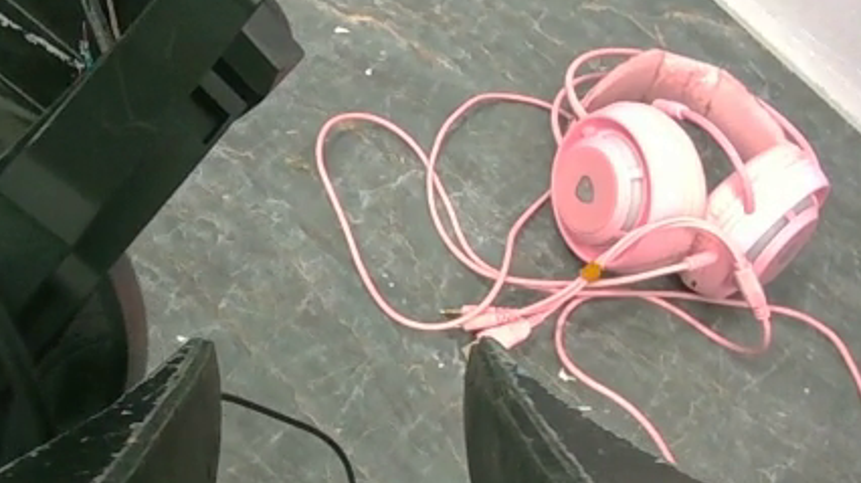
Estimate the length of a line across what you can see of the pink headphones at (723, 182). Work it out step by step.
Real size ≈ 15.3 cm
Edges: (561, 141), (820, 207)
Size in the image = √((820 - 561)² + (207 - 141)²) = 267 px
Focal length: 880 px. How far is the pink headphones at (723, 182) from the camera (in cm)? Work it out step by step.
Depth = focal length · real size / size in the image = 880 · 15.3 / 267 = 50.4 cm
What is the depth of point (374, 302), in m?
0.53
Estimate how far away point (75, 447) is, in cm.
9.5
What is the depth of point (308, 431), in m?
0.48
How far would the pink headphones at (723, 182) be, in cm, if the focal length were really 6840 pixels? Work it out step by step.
Depth = focal length · real size / size in the image = 6840 · 15.3 / 267 = 392.0 cm
